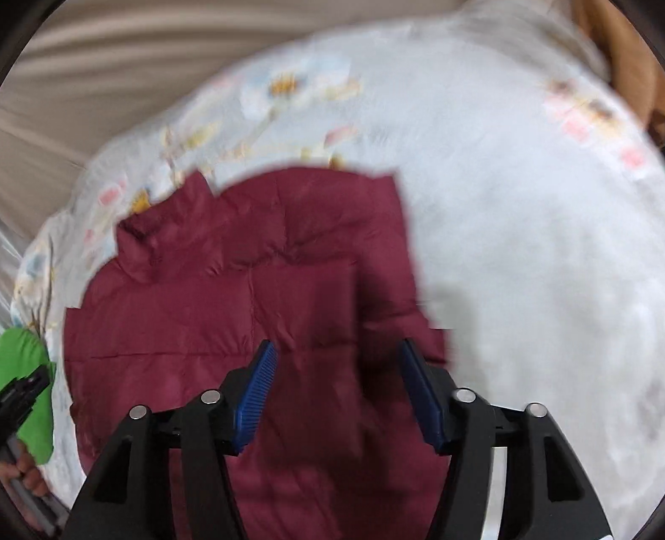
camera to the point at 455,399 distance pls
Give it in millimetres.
About 68 millimetres.

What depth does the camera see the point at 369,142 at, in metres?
Roughly 0.214 metres.

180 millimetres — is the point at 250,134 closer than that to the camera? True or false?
False

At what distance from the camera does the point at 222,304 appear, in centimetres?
I'd say 17.2 centimetres.

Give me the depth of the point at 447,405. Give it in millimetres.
The camera is 69 millimetres from the point at 447,405.

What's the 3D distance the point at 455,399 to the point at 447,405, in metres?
Somewhere around 0.003 metres.

